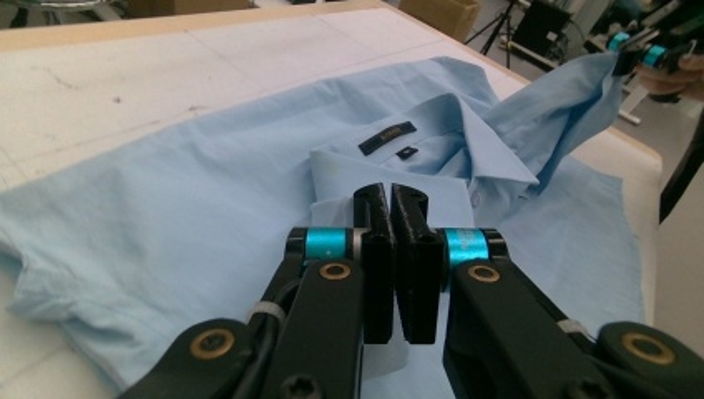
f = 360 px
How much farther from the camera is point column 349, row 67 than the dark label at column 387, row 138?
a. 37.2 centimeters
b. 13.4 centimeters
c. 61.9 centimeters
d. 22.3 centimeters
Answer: b
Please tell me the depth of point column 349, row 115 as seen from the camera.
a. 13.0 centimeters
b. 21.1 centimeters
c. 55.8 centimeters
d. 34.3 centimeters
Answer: d
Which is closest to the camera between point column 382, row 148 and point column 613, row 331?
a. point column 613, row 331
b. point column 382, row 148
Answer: a
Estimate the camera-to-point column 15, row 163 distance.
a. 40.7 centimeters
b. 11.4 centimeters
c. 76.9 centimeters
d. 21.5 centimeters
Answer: d
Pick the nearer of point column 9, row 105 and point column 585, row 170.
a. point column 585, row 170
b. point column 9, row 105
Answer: b
